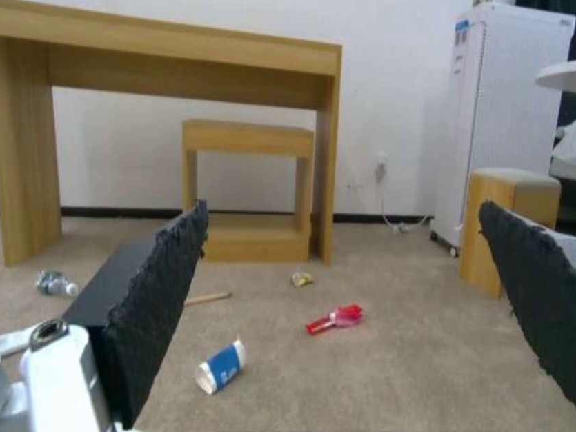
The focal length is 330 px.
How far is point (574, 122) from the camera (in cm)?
254.7
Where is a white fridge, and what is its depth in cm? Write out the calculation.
Position in the image: (501, 121)
Edges: (444, 124), (553, 142)
Apparent size = √((553 - 444)² + (142 - 124)²) = 110 px
Physical size ≈ 60.4 cm
Depth = focal length × physical size / apparent size = 330 × 60.4 / 110 = 181.2 cm
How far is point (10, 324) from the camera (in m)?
1.021
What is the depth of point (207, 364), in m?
0.856
